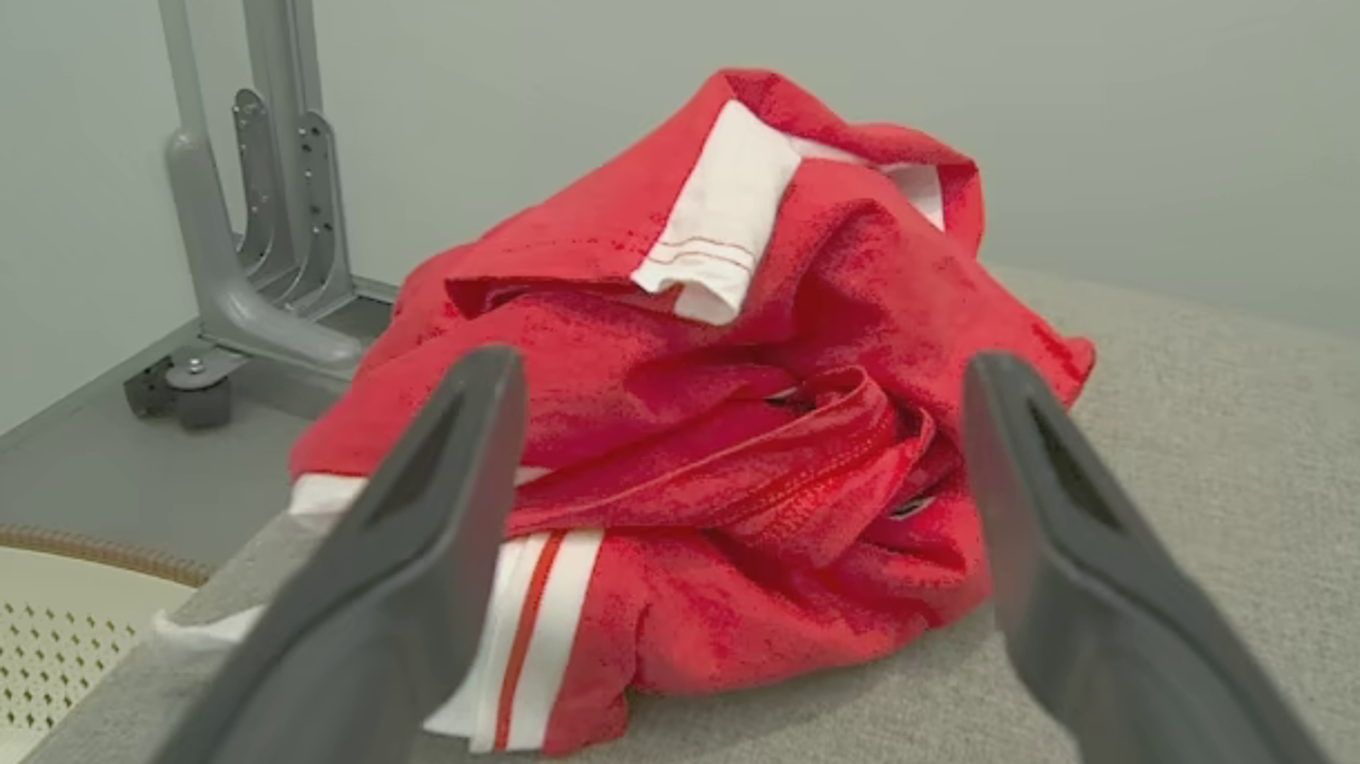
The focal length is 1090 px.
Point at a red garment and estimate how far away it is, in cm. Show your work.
Position in the image: (743, 299)
Opposite edges: (547, 203), (843, 664)
Apparent size = √((843 - 547)² + (664 - 203)²) = 548 px
True size ≈ 13.3 cm
Distance from the camera = focal length × true size / apparent size = 1090 × 13.3 / 548 = 26.5 cm
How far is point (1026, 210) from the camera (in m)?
0.789
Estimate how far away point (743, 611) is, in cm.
24.9
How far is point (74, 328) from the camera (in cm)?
83.4
